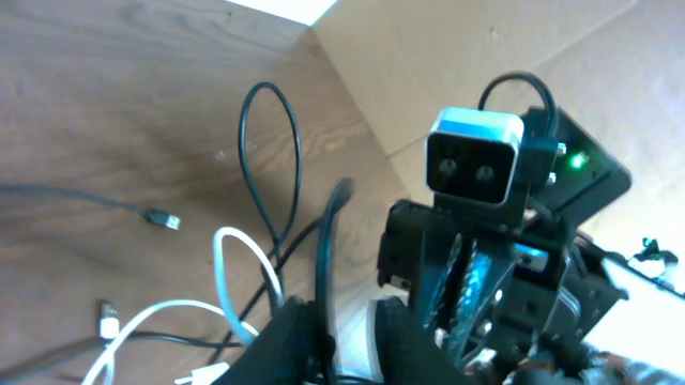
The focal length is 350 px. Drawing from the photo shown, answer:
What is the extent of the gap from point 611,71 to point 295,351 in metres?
0.864

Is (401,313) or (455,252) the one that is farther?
(455,252)

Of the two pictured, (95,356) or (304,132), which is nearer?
(95,356)

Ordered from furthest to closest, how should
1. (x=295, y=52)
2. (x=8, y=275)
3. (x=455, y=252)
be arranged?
(x=295, y=52) → (x=8, y=275) → (x=455, y=252)

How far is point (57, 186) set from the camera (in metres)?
0.304

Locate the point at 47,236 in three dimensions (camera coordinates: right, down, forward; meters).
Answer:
(-0.245, 0.036, 0.282)

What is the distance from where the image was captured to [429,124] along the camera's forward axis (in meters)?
0.868

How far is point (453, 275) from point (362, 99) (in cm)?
80.6

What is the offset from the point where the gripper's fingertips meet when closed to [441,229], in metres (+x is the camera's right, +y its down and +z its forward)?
(0.053, -0.014, 0.094)

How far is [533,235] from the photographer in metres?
0.198

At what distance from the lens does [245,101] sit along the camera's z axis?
1.861 feet

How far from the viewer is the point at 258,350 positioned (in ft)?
0.210

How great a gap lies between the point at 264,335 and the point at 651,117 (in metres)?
0.887

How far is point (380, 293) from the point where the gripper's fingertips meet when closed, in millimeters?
548

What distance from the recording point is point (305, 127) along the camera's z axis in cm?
68.1

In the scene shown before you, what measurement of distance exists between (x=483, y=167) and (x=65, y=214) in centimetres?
33.9

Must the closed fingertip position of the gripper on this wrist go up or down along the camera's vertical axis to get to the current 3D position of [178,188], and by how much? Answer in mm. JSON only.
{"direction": "up", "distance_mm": 38}

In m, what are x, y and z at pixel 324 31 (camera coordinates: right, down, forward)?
(-0.055, -0.429, 0.920)

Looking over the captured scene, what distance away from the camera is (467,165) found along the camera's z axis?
173 mm

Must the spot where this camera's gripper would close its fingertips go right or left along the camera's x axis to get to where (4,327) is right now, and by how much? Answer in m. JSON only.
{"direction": "left", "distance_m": 0.238}

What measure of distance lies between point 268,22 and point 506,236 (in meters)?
0.750

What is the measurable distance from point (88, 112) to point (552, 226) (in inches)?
17.09

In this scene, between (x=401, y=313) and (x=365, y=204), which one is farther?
(x=365, y=204)

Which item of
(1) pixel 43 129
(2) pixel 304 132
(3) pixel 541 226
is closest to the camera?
(3) pixel 541 226

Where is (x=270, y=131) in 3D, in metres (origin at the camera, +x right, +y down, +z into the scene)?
(-0.127, -0.104, 0.588)

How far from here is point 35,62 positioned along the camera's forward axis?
33.9 cm

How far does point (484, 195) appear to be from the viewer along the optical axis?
0.180 metres
